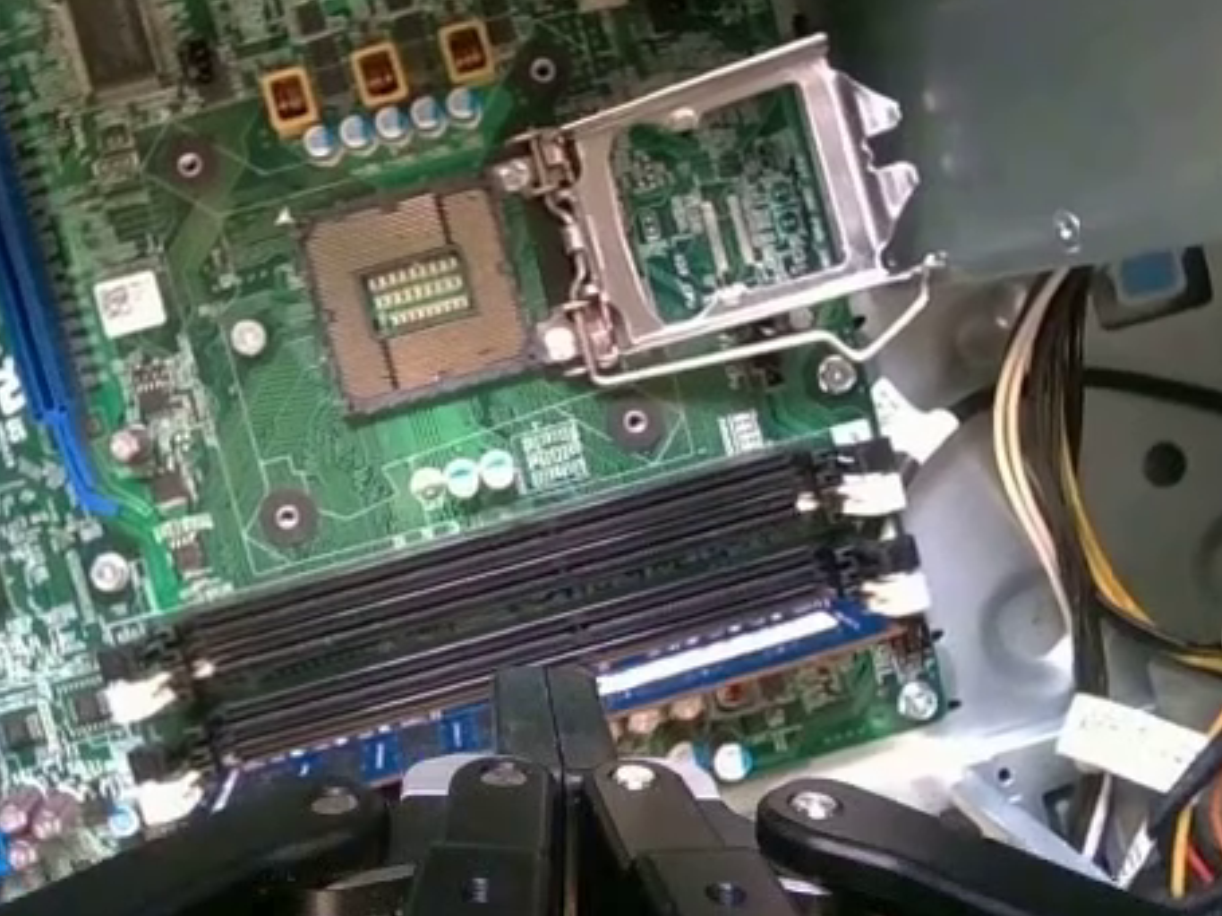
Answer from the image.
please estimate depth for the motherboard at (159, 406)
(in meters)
That's 0.219 meters.
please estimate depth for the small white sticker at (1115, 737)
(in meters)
That's 0.202 meters.
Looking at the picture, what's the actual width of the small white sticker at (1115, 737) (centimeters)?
Roughly 1.3 centimeters.
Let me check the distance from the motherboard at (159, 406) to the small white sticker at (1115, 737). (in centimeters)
Around 19.9 centimeters.
